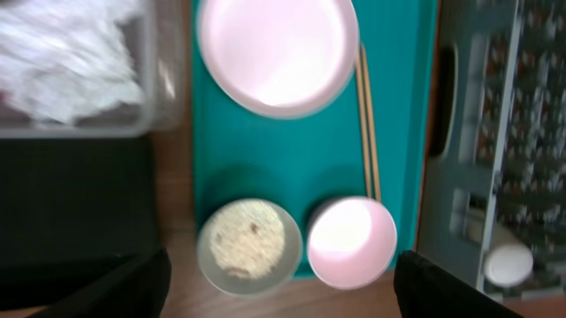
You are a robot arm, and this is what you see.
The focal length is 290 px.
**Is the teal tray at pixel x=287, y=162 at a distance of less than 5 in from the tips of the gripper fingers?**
no

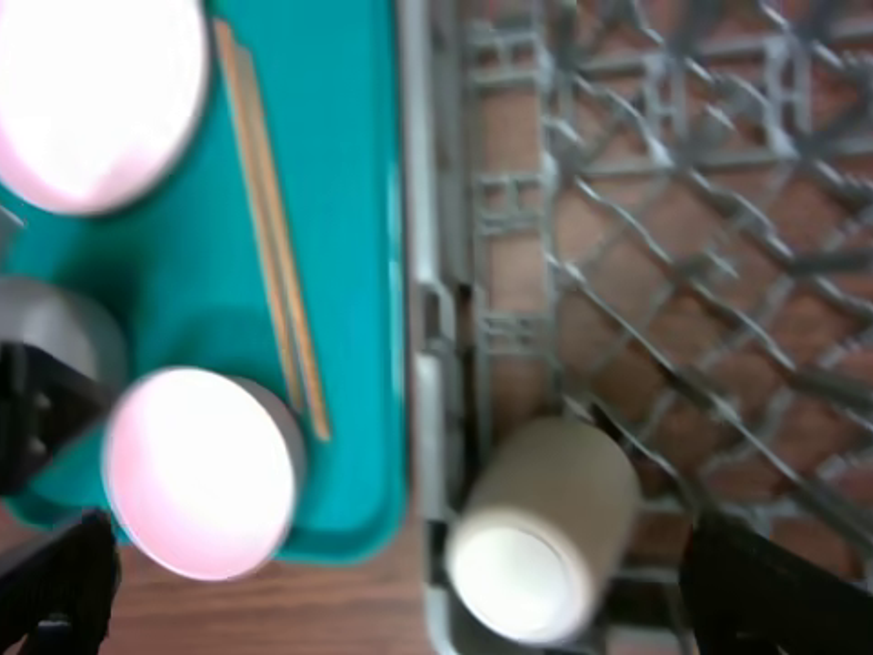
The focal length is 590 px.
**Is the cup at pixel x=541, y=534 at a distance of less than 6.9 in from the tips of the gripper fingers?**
yes

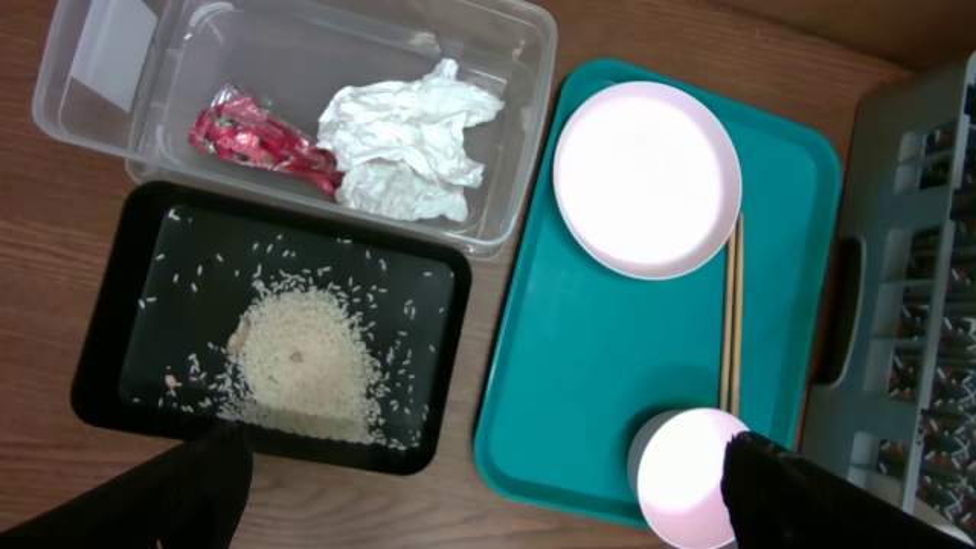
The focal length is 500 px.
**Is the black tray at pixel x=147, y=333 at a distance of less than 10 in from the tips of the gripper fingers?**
no

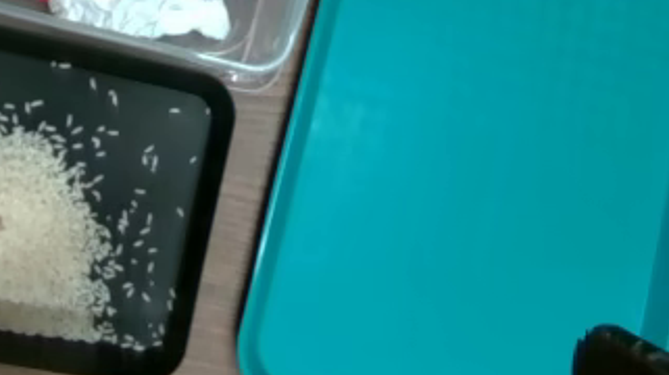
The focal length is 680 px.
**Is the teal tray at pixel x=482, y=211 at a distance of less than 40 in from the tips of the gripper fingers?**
yes

